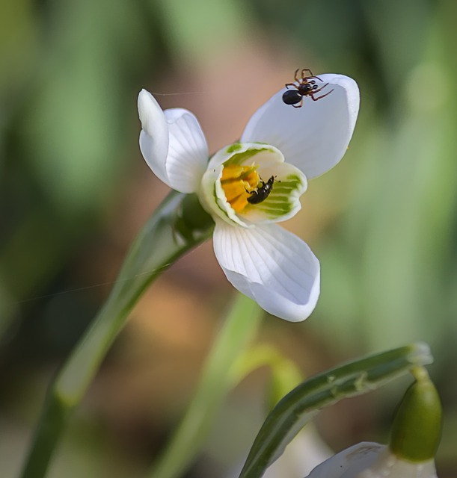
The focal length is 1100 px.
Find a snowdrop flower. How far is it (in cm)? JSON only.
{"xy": [257, 186], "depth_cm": 13.1}
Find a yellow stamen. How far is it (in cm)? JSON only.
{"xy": [238, 184], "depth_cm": 13.0}
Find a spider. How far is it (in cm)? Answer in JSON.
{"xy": [303, 89], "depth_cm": 13.1}
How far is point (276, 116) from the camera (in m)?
0.13
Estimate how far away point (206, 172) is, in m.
0.13
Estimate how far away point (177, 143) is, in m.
0.12
